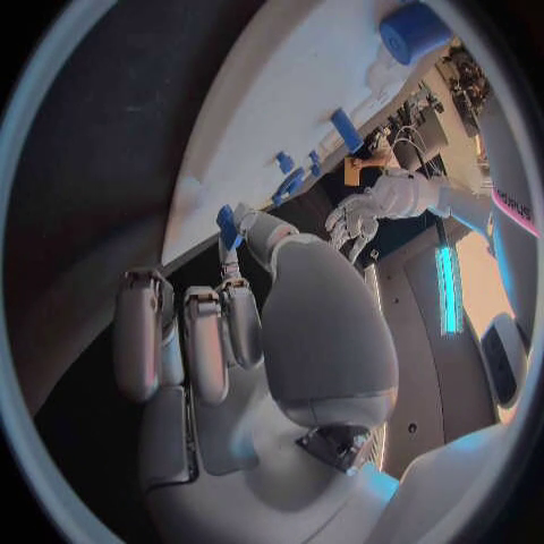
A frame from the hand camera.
**Question:** i need the depth for the surface at (274, 188)
**Answer:** Relative to the camera, the surface at (274, 188) sits at a depth of 23.2 cm.

**Question:** Identify the one closer to the camera: the surface at (184, 170) or the surface at (345, 120).
**Answer:** Looking at the surface at (184, 170) and the surface at (345, 120), what sits nearer the lens is the surface at (184, 170).

**Question:** How far does the surface at (136, 188) lie from the point of view of this shot?
**Answer:** The camera sees the surface at (136, 188) at a depth of 6.1 cm.

**Question:** depth from camera for the surface at (187, 214)
**Answer:** The distance from the camera to the surface at (187, 214) comes out to 11.1 cm.

